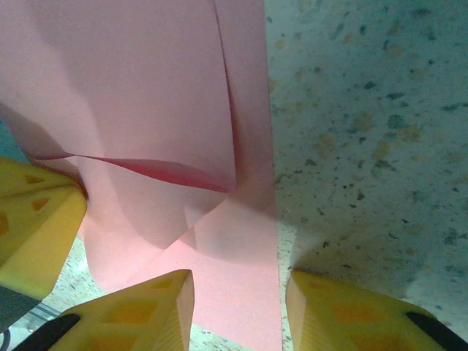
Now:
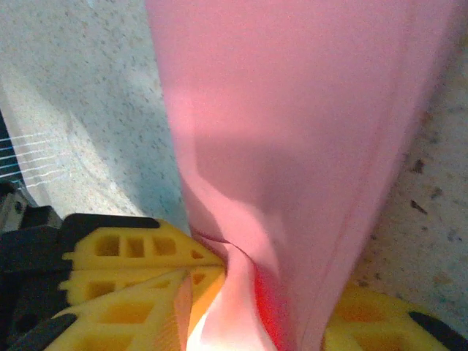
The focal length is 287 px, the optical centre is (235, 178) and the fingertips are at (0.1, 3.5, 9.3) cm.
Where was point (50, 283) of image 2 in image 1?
out of view
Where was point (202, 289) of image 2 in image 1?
[47, 214]
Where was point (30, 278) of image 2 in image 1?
out of view
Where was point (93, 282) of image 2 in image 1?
out of view
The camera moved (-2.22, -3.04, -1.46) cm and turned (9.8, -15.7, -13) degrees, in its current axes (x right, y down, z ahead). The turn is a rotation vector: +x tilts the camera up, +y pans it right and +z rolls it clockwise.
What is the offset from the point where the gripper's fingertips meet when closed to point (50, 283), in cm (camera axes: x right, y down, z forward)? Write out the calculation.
Match in image 1: out of view, so can't triangulate
Depth by eye ≈ 10.2 cm
Right of the camera = (x - centre x) * depth / focal length = (50 - 235) * 10.2 / 287 = -6.6 cm
Down from the camera = (y - centre y) * depth / focal length = (283 - 178) * 10.2 / 287 = 3.7 cm
From the fingertips = (right, down, depth) - fingertips = (-6.6, 3.7, 10.2) - (0.1, 3.5, 9.3) = (-6.7, 0.2, 0.9) cm
Between the fingers? no
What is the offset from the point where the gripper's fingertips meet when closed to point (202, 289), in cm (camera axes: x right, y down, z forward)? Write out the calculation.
Match in image 1: (47, 214)
Lens distortion: small
Corrected for the turn = (47, 214) rotated by (-9.8, 15.7, 13) degrees = (133, 226)
Parallax in x = 133 - 202 = -69 px
Pixels from centre = 133 - 235 = -102 px
Depth = (focal length * move right - pixels from centre * move ahead) / parallax = (287 * (-2.22) - (-102) * (-1.46)) / (-69) = (-637.14 - 148.92) / (-69) = -786.06 / (-69) = 11.4 cm
Right of the camera = (x - centre x) * depth / focal length = (202 - 235) * 11.4 / 287 = -1.3 cm
Down from the camera = (y - centre y) * depth / focal length = (289 - 178) * 11.4 / 287 = 4.4 cm
From the fingertips = (right, down, depth) - fingertips = (-1.3, 4.4, 11.4) - (0.1, 3.5, 9.3) = (-1.4, 0.9, 2.1) cm
Between the fingers? maybe
